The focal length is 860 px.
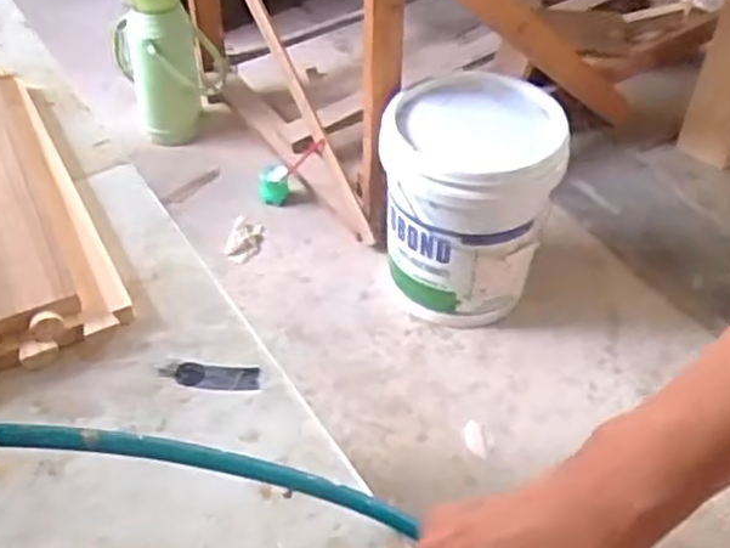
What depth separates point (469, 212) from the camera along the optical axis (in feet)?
4.567

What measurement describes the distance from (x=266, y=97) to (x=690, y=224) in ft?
3.209

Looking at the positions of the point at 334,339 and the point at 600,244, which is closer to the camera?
the point at 334,339

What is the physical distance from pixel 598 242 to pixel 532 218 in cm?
40.8

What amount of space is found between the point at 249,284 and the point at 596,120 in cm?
90.3

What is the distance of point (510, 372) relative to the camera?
1.520 meters

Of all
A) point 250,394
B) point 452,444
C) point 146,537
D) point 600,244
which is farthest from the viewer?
point 600,244

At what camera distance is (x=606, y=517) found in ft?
1.097

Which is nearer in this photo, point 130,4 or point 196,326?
point 196,326

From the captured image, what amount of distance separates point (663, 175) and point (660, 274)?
0.902ft

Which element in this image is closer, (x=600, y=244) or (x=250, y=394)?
(x=250, y=394)

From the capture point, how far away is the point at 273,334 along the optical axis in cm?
157.6

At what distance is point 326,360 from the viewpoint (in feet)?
5.077

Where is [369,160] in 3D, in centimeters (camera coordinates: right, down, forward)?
(0.8, -20.5, 155.9)

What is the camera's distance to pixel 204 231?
179.3cm

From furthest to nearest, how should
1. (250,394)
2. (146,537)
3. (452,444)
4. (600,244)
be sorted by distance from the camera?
(600,244) → (452,444) → (250,394) → (146,537)

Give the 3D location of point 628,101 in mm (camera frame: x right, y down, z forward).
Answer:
(611, -401, 2030)

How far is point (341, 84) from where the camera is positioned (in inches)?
83.92

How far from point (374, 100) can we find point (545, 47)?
0.463 meters

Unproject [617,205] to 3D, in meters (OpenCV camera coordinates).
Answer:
(0.527, -0.143, 1.829)

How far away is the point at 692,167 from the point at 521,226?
700mm

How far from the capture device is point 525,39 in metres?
1.745

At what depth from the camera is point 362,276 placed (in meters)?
1.669
